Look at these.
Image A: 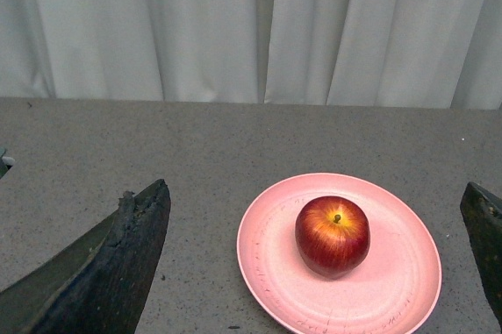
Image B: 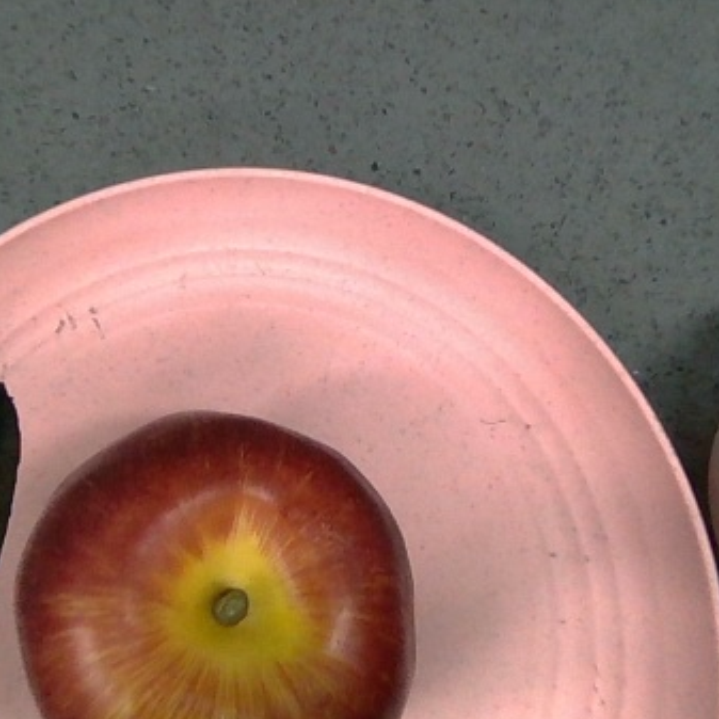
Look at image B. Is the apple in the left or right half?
Left.
